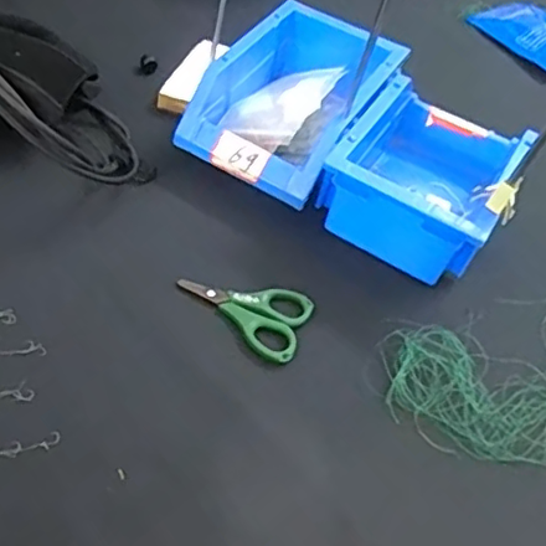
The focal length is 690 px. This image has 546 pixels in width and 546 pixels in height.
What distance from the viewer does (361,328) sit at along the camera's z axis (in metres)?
0.51

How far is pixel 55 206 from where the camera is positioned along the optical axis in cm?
53.3

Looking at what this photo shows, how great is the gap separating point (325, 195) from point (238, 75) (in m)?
0.13

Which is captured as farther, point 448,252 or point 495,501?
point 448,252

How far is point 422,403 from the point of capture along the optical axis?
48.7cm

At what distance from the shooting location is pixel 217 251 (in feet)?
1.75

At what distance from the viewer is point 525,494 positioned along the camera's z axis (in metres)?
0.47

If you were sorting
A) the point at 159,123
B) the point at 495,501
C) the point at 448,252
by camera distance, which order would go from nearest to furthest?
1. the point at 495,501
2. the point at 448,252
3. the point at 159,123

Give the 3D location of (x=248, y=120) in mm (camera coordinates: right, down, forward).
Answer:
(-22, -132, 590)

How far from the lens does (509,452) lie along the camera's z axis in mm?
480

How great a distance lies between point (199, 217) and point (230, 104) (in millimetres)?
120

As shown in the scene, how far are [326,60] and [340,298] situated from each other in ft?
0.87

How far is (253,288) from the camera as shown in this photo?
0.53 meters

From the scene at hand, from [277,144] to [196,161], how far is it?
0.230 feet

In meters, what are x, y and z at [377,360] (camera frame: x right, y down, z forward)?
(0.070, 0.059, 0.496)

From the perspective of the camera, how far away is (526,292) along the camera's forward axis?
0.57m

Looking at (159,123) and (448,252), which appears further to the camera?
(159,123)

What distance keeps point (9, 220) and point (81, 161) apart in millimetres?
79

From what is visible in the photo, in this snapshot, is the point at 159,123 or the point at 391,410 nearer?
the point at 391,410

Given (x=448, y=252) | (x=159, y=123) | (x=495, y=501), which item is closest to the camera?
(x=495, y=501)

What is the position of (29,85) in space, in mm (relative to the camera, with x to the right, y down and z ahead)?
(-190, -147, 513)

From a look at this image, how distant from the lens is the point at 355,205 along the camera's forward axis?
1.751 feet
